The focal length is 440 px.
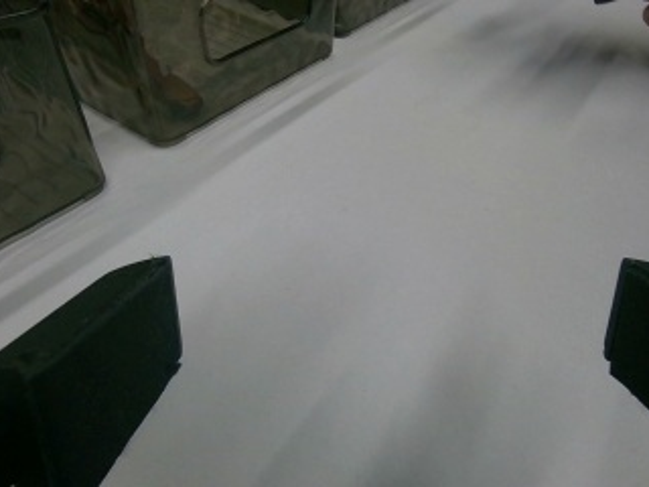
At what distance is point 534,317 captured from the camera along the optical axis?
0.172 m

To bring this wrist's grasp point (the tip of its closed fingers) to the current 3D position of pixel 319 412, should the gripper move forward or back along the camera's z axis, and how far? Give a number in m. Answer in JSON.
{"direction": "forward", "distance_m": 0.030}

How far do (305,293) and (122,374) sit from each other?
4.13 inches

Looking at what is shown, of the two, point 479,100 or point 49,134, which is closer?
point 49,134

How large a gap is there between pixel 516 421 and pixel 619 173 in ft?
0.569

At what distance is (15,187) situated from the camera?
0.171m

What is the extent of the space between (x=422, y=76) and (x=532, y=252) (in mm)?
160

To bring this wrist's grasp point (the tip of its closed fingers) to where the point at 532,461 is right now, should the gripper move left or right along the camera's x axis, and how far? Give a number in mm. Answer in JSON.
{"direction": "right", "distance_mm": 49}

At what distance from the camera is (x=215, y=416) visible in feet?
0.459

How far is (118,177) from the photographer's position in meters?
0.211

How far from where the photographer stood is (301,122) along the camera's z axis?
0.825 ft

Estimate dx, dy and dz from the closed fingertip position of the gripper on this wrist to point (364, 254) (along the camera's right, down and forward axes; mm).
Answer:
(0, -3, 76)

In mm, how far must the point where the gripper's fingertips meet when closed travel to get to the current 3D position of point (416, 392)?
58

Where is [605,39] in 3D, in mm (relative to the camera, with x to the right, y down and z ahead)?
(245, -178, 366)

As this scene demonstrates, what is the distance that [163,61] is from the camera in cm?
19.9

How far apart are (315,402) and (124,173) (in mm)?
142

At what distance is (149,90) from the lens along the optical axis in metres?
0.204

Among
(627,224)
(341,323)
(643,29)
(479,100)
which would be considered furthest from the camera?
(643,29)

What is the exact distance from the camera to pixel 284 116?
25.4cm

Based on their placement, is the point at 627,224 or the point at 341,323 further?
the point at 627,224

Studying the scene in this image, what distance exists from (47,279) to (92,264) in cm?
1.5

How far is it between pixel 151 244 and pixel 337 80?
0.168 meters

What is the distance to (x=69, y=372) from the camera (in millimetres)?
62

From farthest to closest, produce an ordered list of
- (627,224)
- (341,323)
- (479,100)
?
(479,100) > (627,224) > (341,323)

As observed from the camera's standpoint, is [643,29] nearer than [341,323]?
No

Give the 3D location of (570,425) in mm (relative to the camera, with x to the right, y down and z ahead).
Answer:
(84, 62, 143)

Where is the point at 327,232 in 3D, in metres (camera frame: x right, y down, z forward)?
(0.002, -0.005, 0.196)
